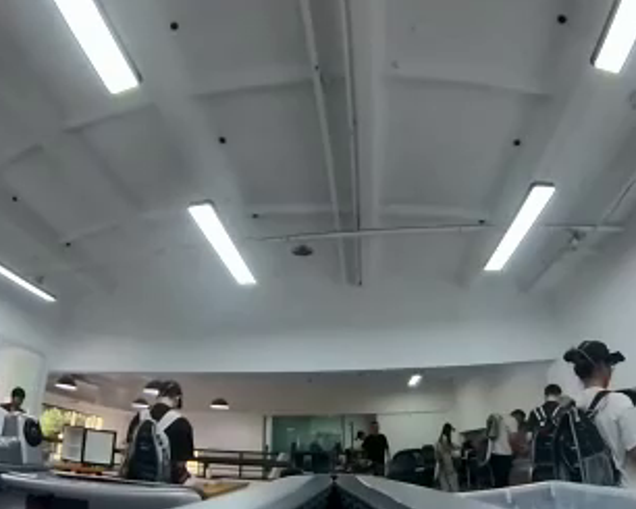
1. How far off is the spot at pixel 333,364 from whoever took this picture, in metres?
3.73 metres.
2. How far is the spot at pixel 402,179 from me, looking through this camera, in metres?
2.87 metres.
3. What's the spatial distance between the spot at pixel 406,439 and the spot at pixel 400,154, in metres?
4.43 metres.
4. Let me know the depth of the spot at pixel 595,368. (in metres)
1.12 metres.
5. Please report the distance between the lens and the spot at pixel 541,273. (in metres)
3.42 metres.
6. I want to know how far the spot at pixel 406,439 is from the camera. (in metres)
4.52 metres.
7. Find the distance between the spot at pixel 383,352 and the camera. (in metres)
3.73 metres.
